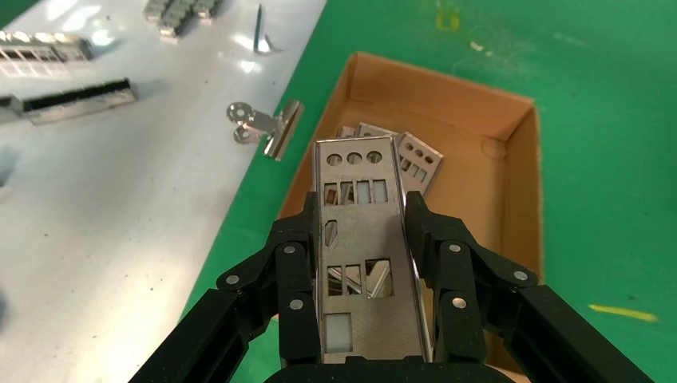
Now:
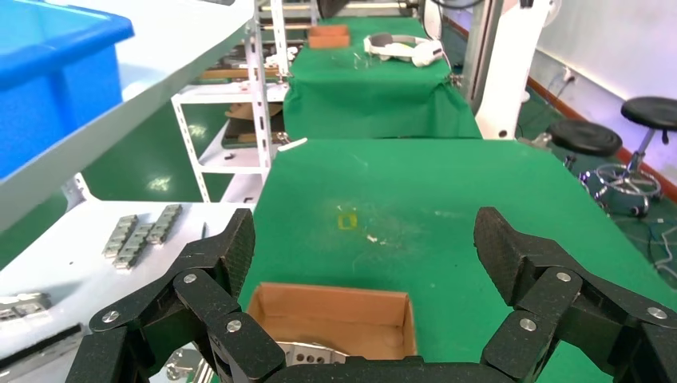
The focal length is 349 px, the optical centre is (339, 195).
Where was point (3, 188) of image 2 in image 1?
out of view
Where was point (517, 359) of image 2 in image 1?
on the gripper
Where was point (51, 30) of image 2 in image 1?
out of view
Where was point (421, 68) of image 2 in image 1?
out of view
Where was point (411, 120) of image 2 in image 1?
out of view
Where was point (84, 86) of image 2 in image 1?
out of view
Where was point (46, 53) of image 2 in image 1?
out of view
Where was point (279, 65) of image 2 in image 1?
out of view
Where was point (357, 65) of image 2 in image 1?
out of view
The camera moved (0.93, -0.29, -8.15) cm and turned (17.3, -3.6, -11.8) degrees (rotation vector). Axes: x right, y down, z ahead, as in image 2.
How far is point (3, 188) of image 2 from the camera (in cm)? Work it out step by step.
Same point in image 1: out of view, so can't triangulate
Depth ~ 17.7 cm
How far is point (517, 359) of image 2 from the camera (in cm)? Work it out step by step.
Same point in image 1: it moves with the camera, so can't triangulate
Depth ~ 7.6 cm
